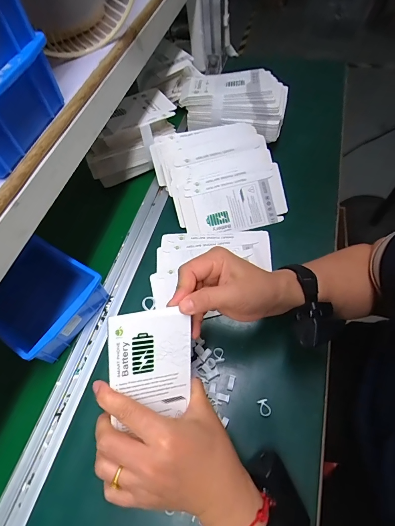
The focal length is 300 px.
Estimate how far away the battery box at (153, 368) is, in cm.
27.8
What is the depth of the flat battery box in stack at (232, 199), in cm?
50.6
